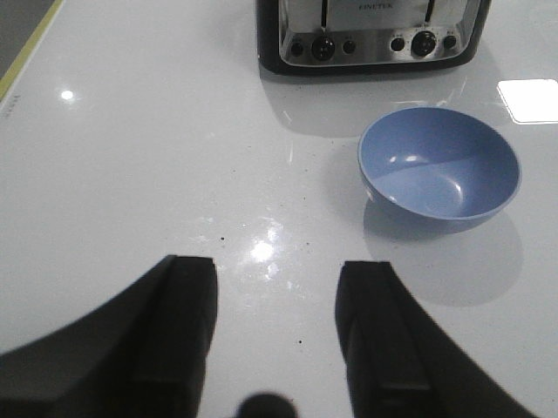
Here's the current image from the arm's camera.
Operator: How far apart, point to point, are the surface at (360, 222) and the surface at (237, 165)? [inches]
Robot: 5.6 in.
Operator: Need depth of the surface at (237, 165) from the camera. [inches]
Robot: 17.8 in.
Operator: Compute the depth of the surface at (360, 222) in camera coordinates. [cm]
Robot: 40.0 cm.
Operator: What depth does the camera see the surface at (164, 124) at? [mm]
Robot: 499 mm.
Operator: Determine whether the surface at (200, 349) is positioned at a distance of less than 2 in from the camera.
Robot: No.
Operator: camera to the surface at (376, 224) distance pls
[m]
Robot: 0.398 m.
